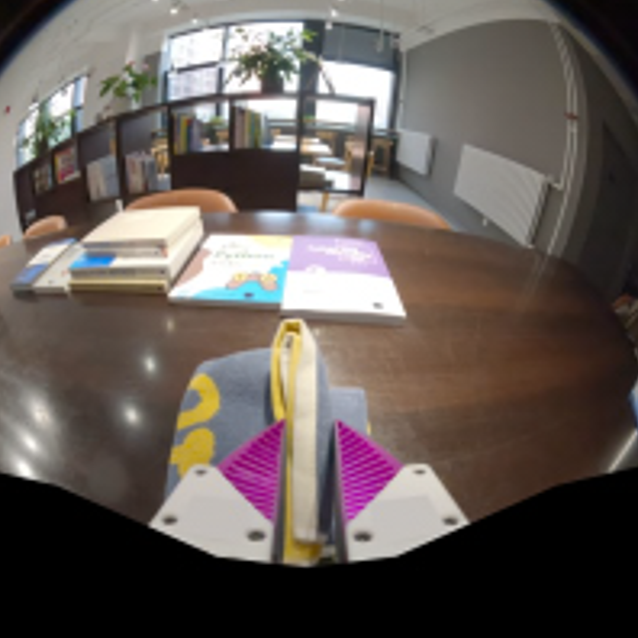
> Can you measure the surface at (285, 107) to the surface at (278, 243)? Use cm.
526 centimeters
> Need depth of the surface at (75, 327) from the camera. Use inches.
13 inches
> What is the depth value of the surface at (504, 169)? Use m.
1.96 meters
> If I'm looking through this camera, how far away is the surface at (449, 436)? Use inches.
11 inches
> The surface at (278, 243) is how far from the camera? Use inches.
22 inches
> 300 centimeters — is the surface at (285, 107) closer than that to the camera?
no
